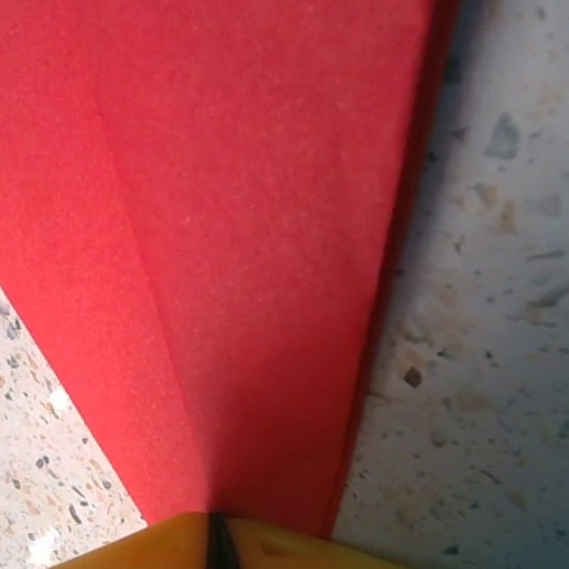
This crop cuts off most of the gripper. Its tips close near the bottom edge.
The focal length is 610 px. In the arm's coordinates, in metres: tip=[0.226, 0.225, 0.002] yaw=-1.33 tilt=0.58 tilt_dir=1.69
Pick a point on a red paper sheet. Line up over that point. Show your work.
Red paper sheet: at (168, 131)
Where the gripper would land: (226, 545)
Gap right in the image ≈ -0.005 m
Gap up in the image ≈ 0.061 m
Image right, in the arm's axes = (cos(yaw), sin(yaw)) = (cos(-1.33), sin(-1.33)) = (0.238, -0.971)
Image up, in the arm's axes = (-sin(yaw), cos(yaw)) = (0.971, 0.238)
Move = gap right × image right + gap up × image up = -0.005 × (0.238, -0.971) + 0.061 × (0.971, 0.238) = (0.058, 0.019) m
New position = tip + move = (0.226, 0.225) + (0.058, 0.019) = (0.284, 0.244) m
Length of the move = √(0.058² + 0.019²) = 0.061 m
Already lined up (within 0.02 m)? 0.061 ≥ 0.02, so no
